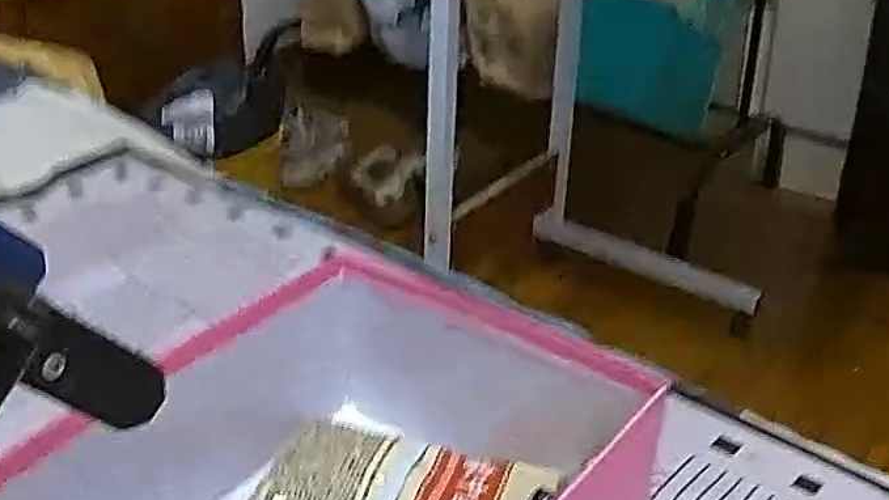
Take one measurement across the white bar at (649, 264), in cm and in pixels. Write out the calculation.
Real size ~ 36.9 cm
Endpoints: (536, 222), (758, 306)
Apparent size = sqrt((758 - 536)**2 + (306 - 222)**2) = 237 px
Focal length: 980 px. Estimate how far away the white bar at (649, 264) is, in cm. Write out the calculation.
Distance from the camera = focal length * real size / apparent size = 980 * 36.9 / 237 = 152.6 cm
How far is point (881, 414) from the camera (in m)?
1.28
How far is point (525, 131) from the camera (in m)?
1.74
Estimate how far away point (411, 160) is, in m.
1.73
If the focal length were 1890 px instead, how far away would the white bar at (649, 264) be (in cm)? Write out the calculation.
Distance from the camera = focal length * real size / apparent size = 1890 * 36.9 / 237 = 294.3 cm
